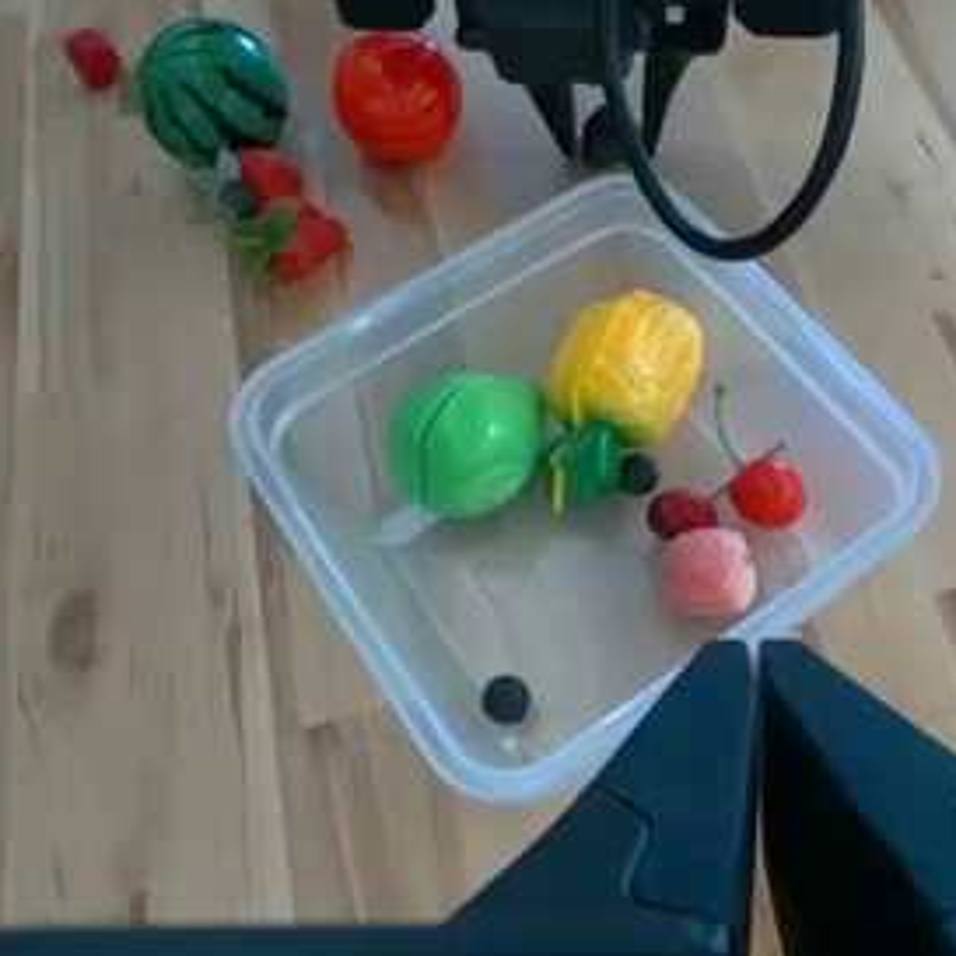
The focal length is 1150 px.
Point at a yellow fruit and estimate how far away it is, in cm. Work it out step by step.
Position in the image: (628, 355)
Edge pixels: (561, 340), (692, 390)
Size in pixels = sqrt((692 - 561)^2 + (390 - 340)^2) = 140 px
True size: about 4.8 cm
Depth = focal length * true size / size in pixels = 1150 * 4.8 / 140 = 39.4 cm
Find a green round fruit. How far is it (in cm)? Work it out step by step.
Position in the image: (208, 75)
Edge pixels: (141, 113), (280, 64)
Size in pixels = sqrt((280 - 141)^2 + (113 - 64)^2) = 147 px
True size: about 5.8 cm
Depth = focal length * true size / size in pixels = 1150 * 5.8 / 147 = 45.4 cm
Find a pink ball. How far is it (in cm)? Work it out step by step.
Position in the image: (709, 558)
Edge pixels: (667, 572), (754, 572)
Size in pixels = 754 - 667 = 87 px
True size: about 2.9 cm
Depth = focal length * true size / size in pixels = 1150 * 2.9 / 87 = 38.3 cm
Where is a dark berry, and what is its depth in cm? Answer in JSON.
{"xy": [506, 702], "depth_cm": 36.6}
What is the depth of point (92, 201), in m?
0.489
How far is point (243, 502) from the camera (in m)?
0.415
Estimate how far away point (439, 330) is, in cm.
44.8
